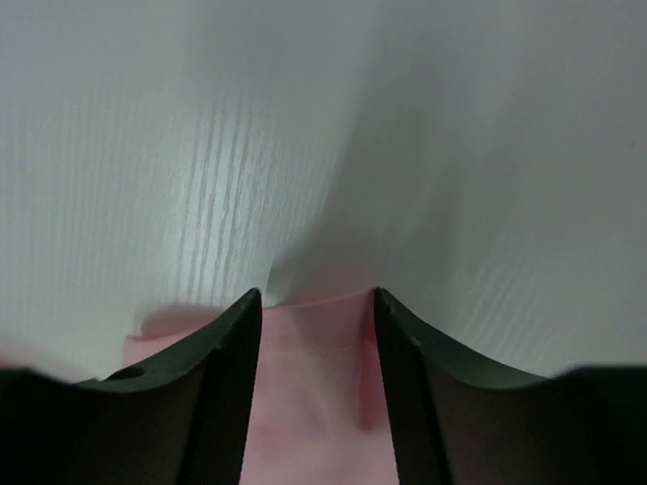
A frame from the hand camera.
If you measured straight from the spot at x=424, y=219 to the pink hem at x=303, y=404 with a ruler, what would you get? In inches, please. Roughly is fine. 4in
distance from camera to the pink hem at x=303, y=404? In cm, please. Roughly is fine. 17cm
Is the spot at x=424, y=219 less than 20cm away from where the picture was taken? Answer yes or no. Yes
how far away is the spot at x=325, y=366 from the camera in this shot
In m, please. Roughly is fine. 0.16m
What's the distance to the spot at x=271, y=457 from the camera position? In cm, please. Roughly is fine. 18cm
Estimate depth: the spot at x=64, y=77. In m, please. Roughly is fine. 0.13m
